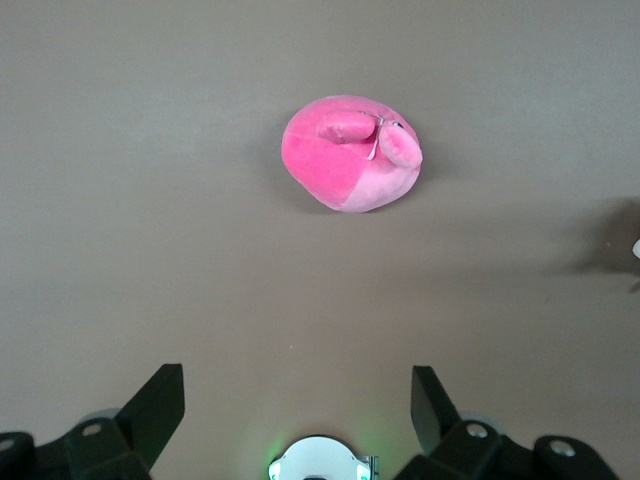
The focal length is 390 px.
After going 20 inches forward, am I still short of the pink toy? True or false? False
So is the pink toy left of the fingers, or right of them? For the pink toy, it's right.
